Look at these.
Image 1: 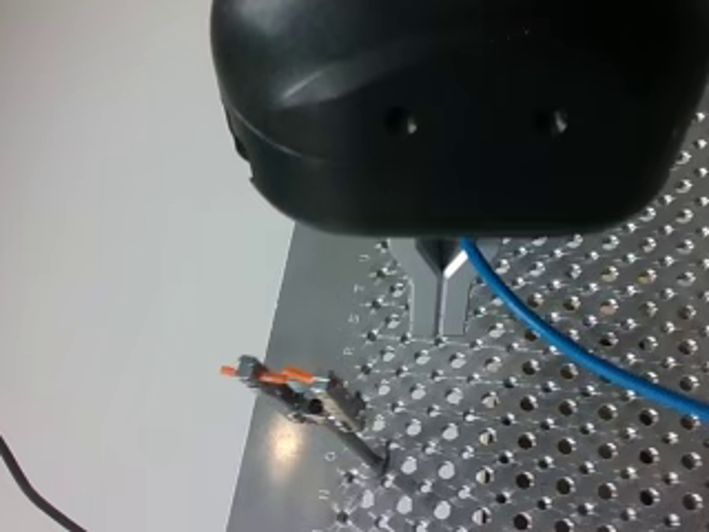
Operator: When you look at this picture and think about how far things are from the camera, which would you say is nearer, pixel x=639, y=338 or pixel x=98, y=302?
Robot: Pixel x=639, y=338 is in front.
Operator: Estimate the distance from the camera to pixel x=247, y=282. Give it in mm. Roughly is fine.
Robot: 423 mm from the camera.
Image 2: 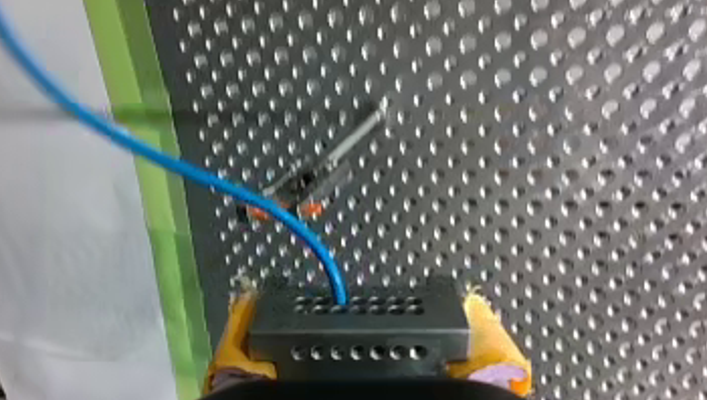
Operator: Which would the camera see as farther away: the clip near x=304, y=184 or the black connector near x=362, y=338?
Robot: The clip is deeper.
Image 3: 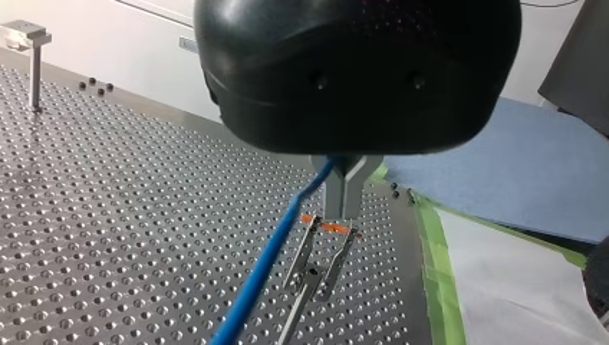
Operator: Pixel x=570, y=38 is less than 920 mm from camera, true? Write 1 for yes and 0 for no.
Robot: 0
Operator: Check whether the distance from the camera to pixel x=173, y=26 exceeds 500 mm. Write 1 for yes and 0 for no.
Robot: 1
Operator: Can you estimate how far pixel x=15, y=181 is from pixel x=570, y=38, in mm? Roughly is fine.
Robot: My estimate is 1334 mm.
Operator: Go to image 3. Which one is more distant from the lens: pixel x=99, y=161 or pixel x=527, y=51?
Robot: Probably pixel x=527, y=51.
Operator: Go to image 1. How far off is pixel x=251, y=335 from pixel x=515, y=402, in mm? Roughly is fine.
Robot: About 160 mm, straight-line.
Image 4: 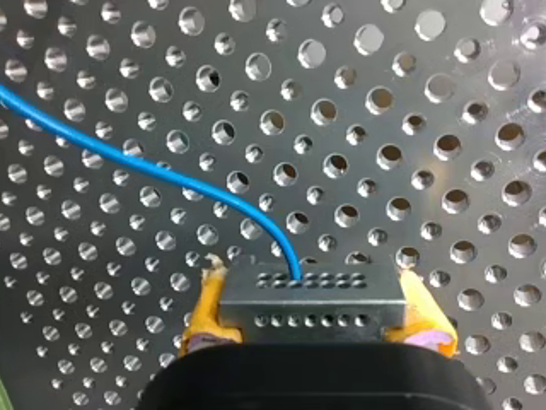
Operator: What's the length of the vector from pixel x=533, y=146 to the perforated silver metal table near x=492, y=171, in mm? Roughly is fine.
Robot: About 15 mm apart.
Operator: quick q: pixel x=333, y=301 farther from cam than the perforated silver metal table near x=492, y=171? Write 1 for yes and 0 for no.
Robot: 0
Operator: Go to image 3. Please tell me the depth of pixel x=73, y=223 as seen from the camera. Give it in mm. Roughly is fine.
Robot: Somewhere near 429 mm.
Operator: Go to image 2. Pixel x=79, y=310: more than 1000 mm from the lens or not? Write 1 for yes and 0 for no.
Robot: 0
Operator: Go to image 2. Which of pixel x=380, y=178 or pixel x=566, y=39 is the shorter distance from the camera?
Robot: Pixel x=566, y=39 is closer.
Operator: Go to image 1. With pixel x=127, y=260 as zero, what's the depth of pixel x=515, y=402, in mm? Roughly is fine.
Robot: About -94 mm.
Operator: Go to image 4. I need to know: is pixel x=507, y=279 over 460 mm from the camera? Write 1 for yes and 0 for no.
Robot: 0
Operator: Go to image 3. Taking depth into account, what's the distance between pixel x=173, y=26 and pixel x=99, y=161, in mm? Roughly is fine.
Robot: 707 mm
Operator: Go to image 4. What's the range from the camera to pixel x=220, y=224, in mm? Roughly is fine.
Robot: 212 mm or so.
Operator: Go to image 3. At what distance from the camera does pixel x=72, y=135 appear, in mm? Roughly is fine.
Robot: It's 560 mm away.
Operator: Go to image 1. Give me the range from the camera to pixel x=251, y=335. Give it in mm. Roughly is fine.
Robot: Depth: 407 mm.
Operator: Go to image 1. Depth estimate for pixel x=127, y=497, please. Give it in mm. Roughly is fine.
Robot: 380 mm.
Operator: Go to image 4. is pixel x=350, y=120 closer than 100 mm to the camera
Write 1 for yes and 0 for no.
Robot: 0
